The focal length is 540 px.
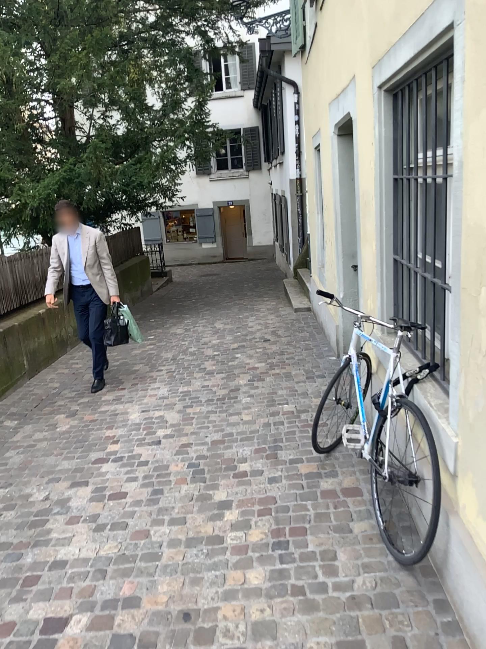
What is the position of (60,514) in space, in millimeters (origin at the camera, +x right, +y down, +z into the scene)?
(-1016, 1104, 3010)

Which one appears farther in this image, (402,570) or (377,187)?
(377,187)

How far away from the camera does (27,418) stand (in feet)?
15.2

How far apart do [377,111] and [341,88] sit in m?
1.18

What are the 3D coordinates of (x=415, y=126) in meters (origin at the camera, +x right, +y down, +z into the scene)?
(0.78, -0.86, 2.43)

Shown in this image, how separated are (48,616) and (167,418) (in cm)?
216

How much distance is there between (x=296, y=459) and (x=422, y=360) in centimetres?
110

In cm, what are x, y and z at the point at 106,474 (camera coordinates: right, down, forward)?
(-87, 100, 343)

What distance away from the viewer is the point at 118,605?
2.21 m

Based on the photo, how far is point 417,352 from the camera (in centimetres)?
265

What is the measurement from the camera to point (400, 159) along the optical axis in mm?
2697

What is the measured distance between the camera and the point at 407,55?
220 centimetres

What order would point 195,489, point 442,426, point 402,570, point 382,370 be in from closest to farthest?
point 442,426 → point 402,570 → point 195,489 → point 382,370

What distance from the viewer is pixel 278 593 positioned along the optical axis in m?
2.16

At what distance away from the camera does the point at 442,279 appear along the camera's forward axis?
231 centimetres

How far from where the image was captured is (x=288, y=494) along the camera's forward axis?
9.51ft

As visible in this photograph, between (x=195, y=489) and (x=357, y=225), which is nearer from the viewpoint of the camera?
(x=195, y=489)

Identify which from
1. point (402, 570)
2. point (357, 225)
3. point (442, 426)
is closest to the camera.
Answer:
point (442, 426)

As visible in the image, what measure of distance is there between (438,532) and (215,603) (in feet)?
3.18

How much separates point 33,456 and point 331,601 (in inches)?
100

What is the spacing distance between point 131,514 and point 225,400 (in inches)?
68.3

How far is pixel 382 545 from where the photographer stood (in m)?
2.38
